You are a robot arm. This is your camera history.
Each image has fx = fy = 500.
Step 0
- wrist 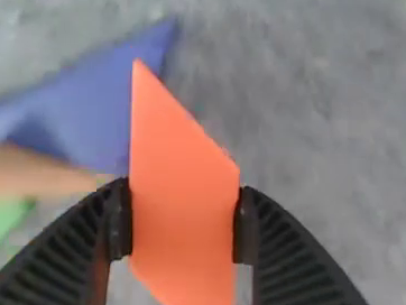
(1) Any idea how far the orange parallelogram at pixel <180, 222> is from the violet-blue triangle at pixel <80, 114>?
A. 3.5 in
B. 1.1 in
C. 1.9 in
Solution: C. 1.9 in
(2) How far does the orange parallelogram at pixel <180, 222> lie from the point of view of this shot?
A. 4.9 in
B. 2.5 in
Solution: A. 4.9 in
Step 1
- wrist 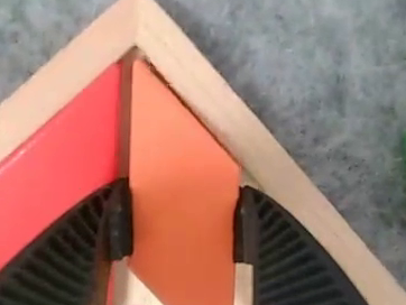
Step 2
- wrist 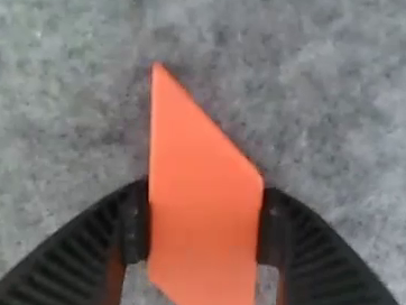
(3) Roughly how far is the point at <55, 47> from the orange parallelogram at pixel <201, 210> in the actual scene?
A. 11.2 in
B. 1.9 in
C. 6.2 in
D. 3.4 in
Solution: B. 1.9 in
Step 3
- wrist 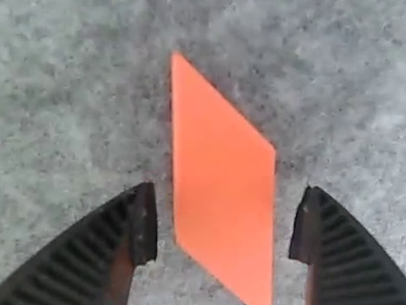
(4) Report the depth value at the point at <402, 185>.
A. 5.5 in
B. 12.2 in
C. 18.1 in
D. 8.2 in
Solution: A. 5.5 in
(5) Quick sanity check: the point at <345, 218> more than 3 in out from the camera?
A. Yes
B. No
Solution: A. Yes
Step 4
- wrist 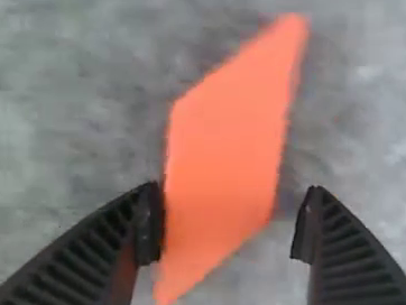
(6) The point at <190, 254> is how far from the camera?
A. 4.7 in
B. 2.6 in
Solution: A. 4.7 in
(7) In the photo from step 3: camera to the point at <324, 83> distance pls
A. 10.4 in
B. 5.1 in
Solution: B. 5.1 in
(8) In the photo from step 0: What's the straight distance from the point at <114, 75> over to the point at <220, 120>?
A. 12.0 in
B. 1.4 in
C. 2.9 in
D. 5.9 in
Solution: B. 1.4 in
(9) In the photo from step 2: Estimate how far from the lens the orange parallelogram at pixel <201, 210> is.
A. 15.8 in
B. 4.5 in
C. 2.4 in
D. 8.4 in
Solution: B. 4.5 in
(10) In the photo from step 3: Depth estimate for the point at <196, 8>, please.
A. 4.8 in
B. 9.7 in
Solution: A. 4.8 in
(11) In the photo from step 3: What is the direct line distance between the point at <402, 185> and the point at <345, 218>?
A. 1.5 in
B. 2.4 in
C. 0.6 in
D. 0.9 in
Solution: A. 1.5 in
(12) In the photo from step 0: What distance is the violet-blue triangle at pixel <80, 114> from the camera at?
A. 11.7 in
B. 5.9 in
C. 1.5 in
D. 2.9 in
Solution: B. 5.9 in
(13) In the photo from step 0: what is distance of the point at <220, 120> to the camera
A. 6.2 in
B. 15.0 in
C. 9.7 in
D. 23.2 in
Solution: A. 6.2 in
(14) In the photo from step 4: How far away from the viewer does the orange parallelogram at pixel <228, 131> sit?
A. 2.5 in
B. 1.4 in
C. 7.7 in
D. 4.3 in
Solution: D. 4.3 in
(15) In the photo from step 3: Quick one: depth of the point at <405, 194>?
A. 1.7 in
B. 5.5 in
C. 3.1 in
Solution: B. 5.5 in
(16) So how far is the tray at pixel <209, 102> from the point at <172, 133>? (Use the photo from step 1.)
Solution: 0.4 in
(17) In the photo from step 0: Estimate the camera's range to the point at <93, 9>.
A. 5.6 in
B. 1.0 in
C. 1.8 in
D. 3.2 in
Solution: A. 5.6 in
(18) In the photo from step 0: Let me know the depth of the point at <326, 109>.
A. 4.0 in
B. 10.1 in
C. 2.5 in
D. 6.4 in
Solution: D. 6.4 in
